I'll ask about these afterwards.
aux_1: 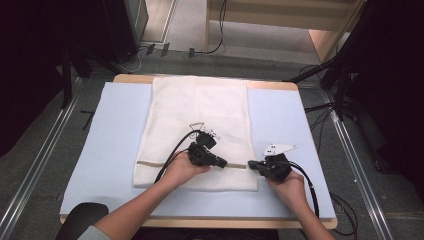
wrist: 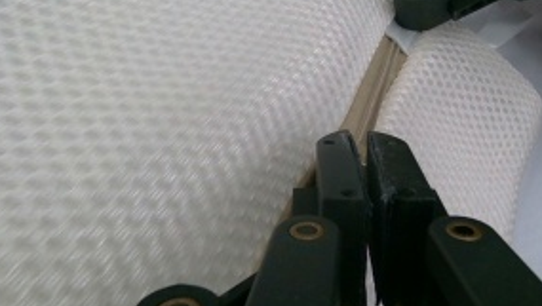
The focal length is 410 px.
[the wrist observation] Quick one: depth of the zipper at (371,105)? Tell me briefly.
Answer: About 0.151 m.
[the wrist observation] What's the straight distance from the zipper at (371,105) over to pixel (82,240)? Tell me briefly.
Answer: Roughly 0.103 m in a straight line.
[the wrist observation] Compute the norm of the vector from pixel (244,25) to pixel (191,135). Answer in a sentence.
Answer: My estimate is 0.043 m.
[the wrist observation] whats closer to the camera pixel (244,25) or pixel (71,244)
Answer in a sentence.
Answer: That's pixel (71,244).
